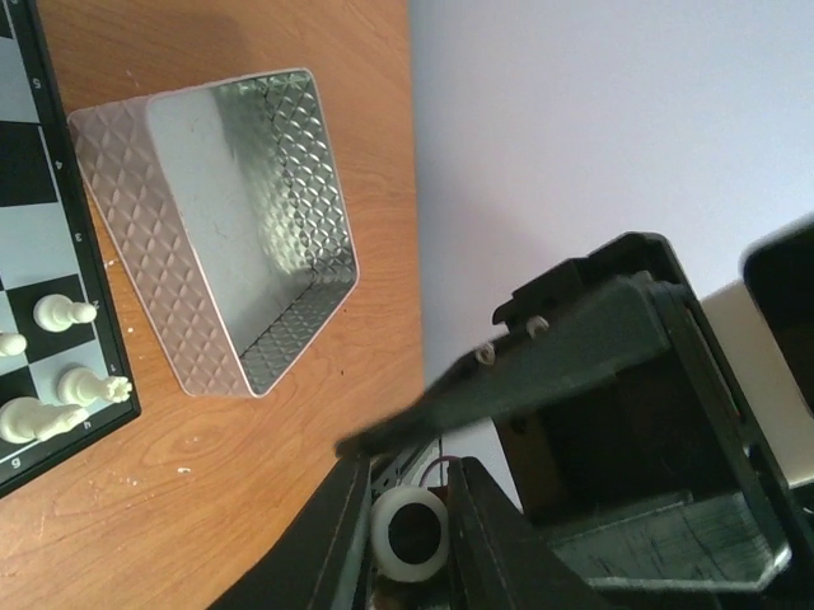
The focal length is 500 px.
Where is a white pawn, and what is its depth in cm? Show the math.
Pixel: (57, 311)
Endpoints: (59, 330), (69, 299)
Size in the image = √((69 − 59)² + (330 − 299)²) = 33 px
Real size ≈ 1.4 cm
Depth = focal length × real size ÷ size in the image = 500 × 1.4 ÷ 33 = 21.2 cm
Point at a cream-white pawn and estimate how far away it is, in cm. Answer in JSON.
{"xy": [29, 420], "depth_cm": 18.9}
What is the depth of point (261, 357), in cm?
34.0
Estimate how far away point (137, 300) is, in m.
0.271
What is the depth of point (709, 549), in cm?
10.3
